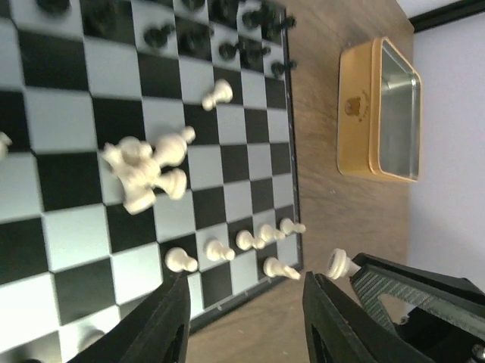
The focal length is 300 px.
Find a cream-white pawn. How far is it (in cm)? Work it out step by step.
Position in the image: (221, 94)
Opposite edges: (202, 100), (230, 87)
Size in the image = √((230 − 202)² + (100 − 87)²) = 31 px
Real size ≈ 2.3 cm
Distance = focal length × real size / size in the image = 300 × 2.3 / 31 = 22.3 cm
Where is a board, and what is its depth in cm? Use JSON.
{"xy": [81, 261], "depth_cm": 16.8}
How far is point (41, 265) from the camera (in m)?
0.155
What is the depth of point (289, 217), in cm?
30.9
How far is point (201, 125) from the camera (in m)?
0.228
